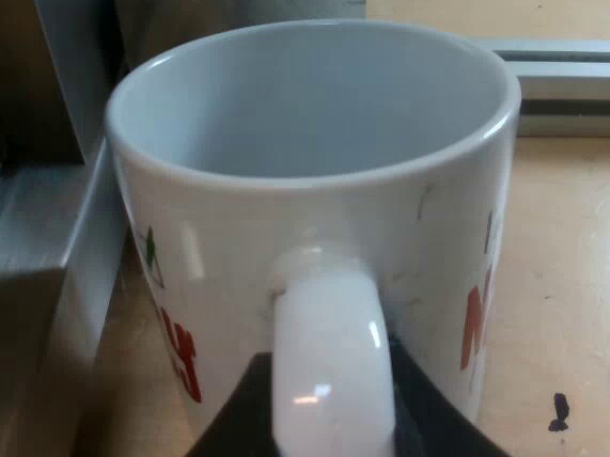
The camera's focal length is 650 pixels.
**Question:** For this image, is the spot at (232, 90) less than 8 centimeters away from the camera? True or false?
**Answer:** false

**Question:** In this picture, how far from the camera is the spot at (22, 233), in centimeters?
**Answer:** 16.8

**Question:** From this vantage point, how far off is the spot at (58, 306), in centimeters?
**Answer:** 15.7

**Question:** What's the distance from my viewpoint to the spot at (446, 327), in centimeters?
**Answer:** 13.3

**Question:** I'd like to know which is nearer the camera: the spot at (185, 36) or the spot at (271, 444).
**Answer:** spot at (271, 444)

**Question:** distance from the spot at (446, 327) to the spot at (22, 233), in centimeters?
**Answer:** 10.8

